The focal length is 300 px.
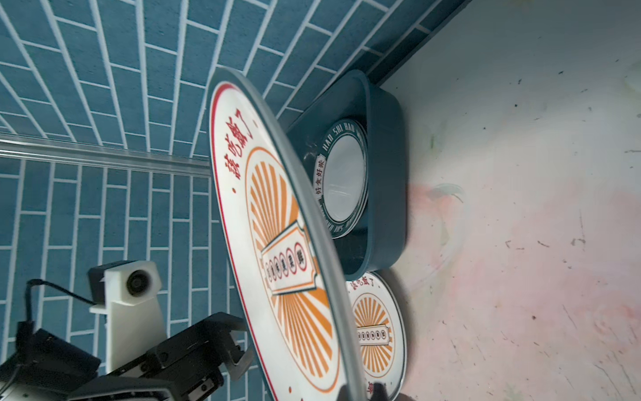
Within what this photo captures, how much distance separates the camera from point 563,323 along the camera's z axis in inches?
8.30

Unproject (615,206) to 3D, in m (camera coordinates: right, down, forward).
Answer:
(0.212, 0.003, 0.190)

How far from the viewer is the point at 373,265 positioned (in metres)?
0.35

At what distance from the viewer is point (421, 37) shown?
1.342 feet

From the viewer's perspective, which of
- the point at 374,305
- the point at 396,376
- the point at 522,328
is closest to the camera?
the point at 522,328

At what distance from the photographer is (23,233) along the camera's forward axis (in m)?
0.64

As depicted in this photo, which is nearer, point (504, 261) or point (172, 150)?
point (504, 261)

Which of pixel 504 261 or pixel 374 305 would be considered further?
pixel 374 305

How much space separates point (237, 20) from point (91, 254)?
0.56m

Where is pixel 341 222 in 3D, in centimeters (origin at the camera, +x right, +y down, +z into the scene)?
(3.6, 3.5, 46.9)

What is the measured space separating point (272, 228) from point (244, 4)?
0.985 feet

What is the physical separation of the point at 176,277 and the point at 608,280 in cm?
77.1

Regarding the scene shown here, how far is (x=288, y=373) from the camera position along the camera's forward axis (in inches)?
6.98

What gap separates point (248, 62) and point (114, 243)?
0.49 metres

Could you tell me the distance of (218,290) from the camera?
758 millimetres

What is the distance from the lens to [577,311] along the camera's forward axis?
203mm

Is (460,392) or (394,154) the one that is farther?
(394,154)

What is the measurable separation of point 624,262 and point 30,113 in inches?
32.14

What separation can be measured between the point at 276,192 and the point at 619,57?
258mm

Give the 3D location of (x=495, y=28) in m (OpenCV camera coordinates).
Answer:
(0.174, -0.159, 0.291)

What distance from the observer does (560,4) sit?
0.24 metres

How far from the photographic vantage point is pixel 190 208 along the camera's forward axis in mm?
778

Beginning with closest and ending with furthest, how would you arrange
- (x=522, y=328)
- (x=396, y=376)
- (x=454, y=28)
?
1. (x=522, y=328)
2. (x=454, y=28)
3. (x=396, y=376)
